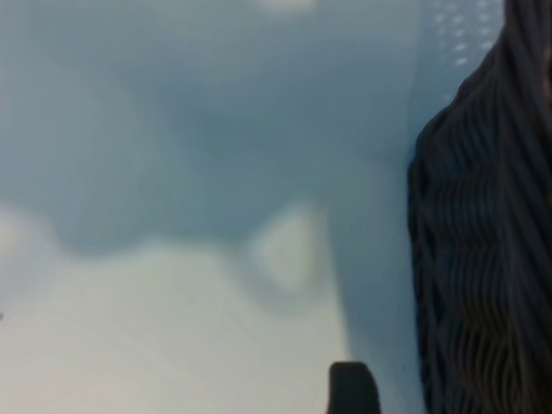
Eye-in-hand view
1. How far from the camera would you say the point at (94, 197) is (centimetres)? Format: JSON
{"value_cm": 16.0}
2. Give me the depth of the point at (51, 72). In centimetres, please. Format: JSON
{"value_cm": 15.5}
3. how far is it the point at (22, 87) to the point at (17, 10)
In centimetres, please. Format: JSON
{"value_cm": 2.1}
